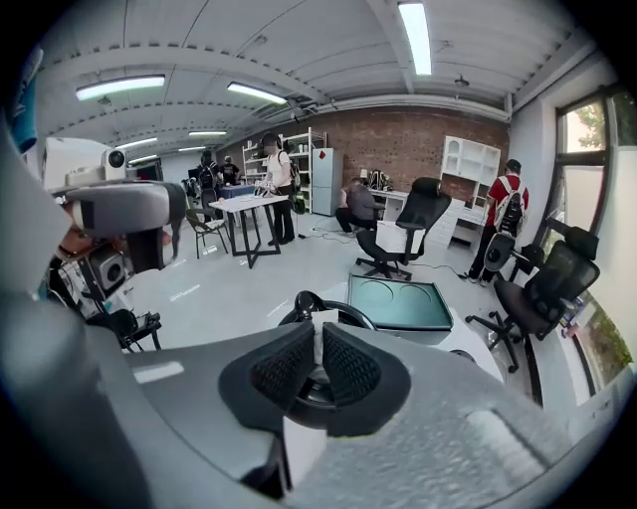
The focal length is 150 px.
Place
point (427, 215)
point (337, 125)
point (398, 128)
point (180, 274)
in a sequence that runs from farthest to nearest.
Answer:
1. point (337, 125)
2. point (398, 128)
3. point (180, 274)
4. point (427, 215)

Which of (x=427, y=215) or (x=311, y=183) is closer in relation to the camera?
(x=427, y=215)

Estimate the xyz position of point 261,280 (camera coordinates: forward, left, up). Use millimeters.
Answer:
(1560, 620, -343)

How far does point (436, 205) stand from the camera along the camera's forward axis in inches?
42.17

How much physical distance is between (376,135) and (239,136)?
4.97 meters

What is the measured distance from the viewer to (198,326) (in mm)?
1012

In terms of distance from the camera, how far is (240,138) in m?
4.50

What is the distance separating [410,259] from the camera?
1.18 meters

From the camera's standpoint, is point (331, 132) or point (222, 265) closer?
point (222, 265)

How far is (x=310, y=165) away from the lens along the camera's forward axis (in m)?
3.18

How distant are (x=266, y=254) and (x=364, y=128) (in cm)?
316.6

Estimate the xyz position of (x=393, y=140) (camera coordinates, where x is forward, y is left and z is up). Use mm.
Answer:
(2405, -1481, 2142)

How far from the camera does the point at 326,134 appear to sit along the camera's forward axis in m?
3.12

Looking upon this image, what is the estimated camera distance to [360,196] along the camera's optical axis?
6.921ft

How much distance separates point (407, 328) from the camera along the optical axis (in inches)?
9.84

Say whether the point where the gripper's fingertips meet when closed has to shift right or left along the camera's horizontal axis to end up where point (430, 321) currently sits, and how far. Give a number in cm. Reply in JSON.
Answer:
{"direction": "right", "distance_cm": 24.1}

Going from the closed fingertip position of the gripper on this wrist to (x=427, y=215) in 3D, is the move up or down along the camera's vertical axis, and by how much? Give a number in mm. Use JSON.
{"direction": "up", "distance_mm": 356}

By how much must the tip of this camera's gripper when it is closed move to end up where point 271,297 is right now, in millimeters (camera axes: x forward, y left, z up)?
(1255, 441, -409)

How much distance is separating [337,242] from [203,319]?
1965 mm

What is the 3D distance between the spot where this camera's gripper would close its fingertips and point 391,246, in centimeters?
114.5

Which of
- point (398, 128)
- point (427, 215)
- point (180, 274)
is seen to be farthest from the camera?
point (398, 128)

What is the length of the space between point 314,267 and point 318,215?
200.8 centimetres

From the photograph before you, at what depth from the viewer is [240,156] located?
490.5 centimetres

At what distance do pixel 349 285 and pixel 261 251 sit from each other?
1928mm

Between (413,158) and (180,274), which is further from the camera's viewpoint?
(413,158)

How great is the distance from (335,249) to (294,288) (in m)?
0.93

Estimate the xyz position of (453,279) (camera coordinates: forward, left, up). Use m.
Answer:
(1.470, -1.660, -0.377)
